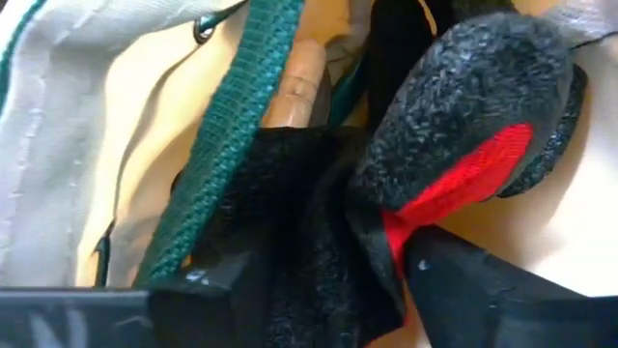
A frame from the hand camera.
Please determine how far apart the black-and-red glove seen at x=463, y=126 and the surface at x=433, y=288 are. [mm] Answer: Around 41 mm
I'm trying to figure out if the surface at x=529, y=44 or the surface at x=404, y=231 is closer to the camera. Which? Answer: The surface at x=529, y=44
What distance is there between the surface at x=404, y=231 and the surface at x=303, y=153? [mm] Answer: Around 38 mm
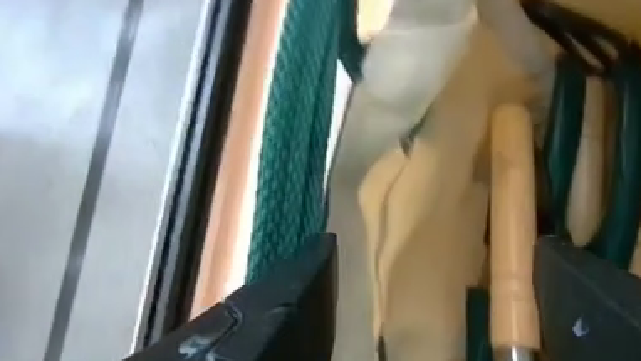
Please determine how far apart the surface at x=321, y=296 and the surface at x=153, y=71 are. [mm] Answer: Around 1820 mm
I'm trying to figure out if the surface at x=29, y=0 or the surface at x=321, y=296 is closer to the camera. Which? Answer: The surface at x=321, y=296
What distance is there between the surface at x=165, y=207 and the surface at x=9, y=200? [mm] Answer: Around 1943 mm
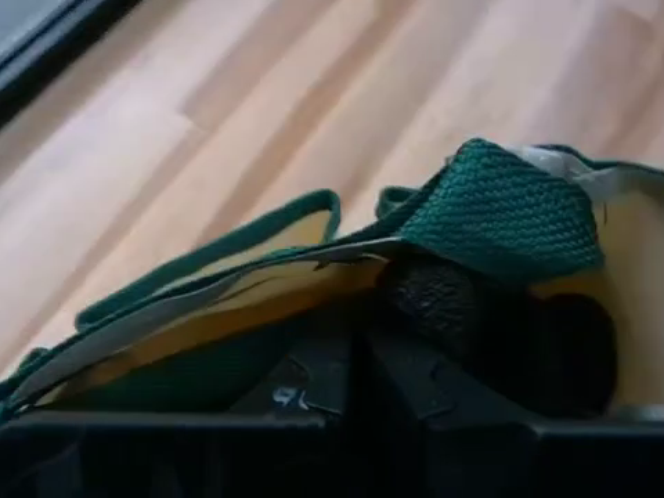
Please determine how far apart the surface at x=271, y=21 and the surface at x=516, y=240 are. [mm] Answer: Around 253 mm
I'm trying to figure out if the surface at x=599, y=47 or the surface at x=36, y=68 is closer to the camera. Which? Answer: The surface at x=36, y=68
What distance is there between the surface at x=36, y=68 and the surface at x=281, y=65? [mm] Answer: Around 143 mm
